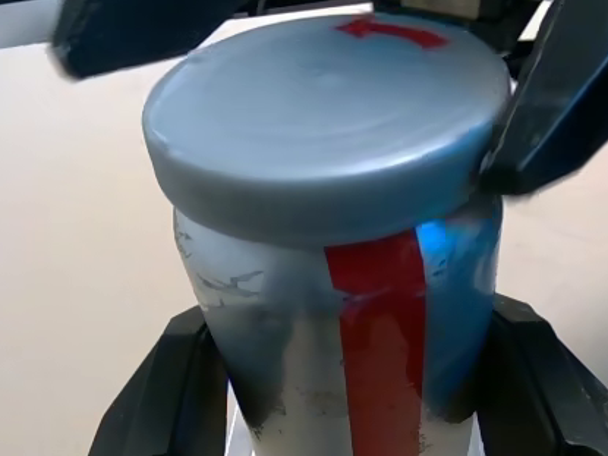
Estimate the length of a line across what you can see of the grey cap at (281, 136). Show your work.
Real span ≈ 5.2 cm
Edges: (149, 153), (501, 109)
Span in pixels = √((501 - 149)² + (153 - 109)²) = 355 px
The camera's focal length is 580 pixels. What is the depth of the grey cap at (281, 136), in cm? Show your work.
Distance from the camera = focal length × real span / span in pixels = 580 × 5.2 / 355 = 8.5 cm
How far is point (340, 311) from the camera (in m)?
0.089
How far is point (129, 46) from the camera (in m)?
0.115
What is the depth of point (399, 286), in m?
0.087
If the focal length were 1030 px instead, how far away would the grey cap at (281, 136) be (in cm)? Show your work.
Distance from the camera = focal length × real span / span in pixels = 1030 × 5.2 / 355 = 15.1 cm
